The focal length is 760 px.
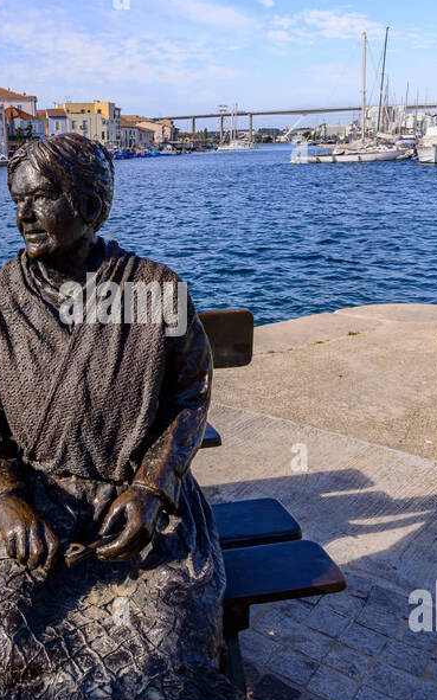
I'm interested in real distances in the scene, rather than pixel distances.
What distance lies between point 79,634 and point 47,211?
127cm

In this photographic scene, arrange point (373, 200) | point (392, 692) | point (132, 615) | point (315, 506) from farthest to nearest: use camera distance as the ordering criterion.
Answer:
point (373, 200) > point (315, 506) > point (392, 692) > point (132, 615)

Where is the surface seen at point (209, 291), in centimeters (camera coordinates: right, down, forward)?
(-26, -129, 1717)

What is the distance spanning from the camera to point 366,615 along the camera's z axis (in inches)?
148

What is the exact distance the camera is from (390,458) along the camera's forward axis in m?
5.66

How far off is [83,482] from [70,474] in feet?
0.17

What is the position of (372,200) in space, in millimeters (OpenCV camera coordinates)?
(8862, -8781, 46694)

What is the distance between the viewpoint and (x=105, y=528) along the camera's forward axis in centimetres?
231

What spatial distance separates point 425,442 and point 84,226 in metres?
4.23

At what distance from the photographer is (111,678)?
6.72 ft

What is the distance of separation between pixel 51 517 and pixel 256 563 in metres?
0.96

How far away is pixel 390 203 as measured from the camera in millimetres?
44618

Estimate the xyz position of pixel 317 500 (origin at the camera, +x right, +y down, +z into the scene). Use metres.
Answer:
(0.61, 0.96, 4.97)

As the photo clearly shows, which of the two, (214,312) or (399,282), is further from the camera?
(399,282)

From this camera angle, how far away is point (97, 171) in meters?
2.40

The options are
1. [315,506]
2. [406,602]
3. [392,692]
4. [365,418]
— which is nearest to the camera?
[392,692]

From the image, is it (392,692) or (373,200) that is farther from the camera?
(373,200)

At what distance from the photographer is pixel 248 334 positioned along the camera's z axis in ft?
13.5

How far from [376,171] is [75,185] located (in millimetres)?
78214

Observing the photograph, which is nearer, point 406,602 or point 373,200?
point 406,602

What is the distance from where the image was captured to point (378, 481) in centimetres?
529

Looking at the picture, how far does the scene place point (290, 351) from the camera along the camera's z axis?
842cm

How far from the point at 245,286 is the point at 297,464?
13101 mm
